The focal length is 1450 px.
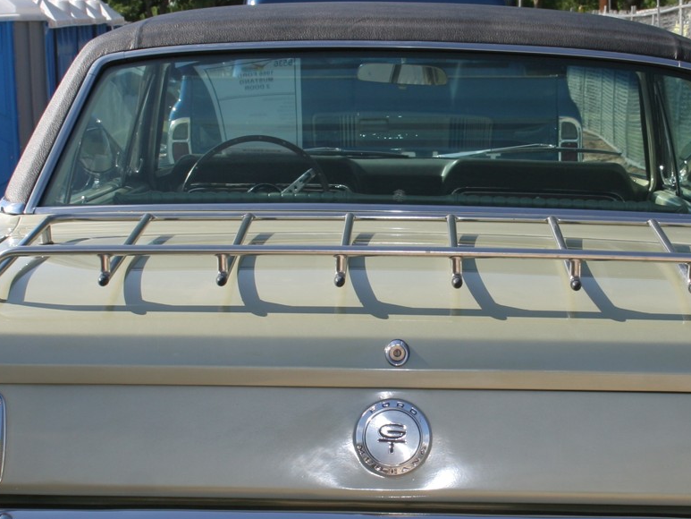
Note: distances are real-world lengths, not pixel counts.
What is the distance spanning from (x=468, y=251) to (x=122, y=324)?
0.65 m

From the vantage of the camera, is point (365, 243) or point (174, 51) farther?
point (174, 51)

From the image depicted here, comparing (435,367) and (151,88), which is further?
(151,88)

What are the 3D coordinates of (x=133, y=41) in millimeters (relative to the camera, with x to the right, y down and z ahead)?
(-537, -554, 3728)

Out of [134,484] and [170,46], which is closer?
[134,484]

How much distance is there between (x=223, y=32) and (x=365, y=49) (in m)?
0.36

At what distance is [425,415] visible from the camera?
8.39 feet

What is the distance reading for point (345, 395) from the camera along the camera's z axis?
2566mm

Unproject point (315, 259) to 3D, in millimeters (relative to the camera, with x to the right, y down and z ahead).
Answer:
(-60, -1, 2913)

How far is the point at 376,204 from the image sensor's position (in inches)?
135

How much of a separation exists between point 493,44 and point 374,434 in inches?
54.9

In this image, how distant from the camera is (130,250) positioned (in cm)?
283

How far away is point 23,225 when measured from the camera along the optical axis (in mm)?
3390

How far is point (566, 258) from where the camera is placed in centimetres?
267

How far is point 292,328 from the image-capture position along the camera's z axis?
2.59 metres

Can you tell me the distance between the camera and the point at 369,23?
3.67 meters

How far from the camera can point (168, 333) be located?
8.52 ft

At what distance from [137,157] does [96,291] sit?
1.07 m

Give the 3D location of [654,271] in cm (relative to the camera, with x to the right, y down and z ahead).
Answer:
(62, 2, 286)

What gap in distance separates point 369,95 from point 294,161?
0.26m

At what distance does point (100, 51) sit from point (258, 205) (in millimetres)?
637
